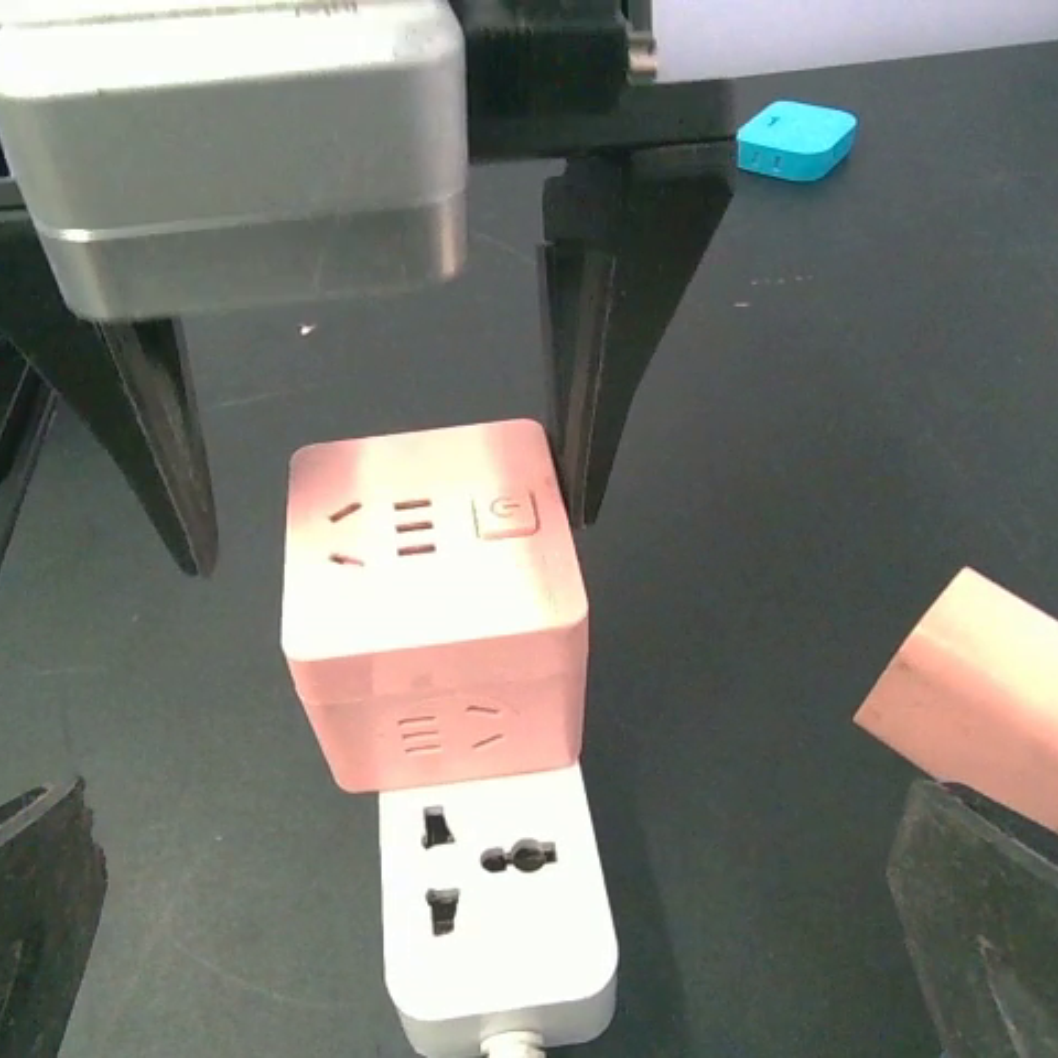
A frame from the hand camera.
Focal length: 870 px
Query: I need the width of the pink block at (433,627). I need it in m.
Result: about 0.058 m
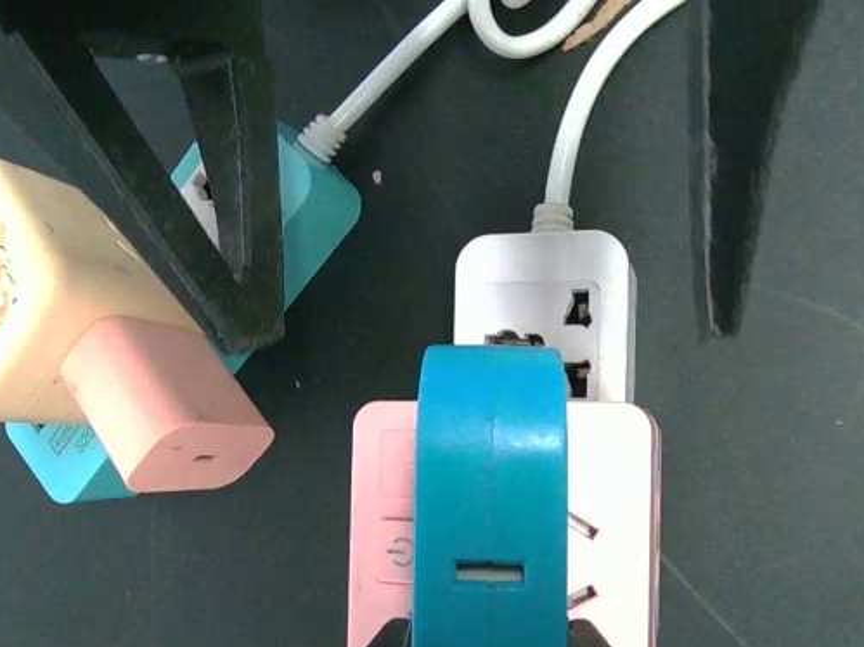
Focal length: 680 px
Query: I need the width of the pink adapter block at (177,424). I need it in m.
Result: about 0.057 m
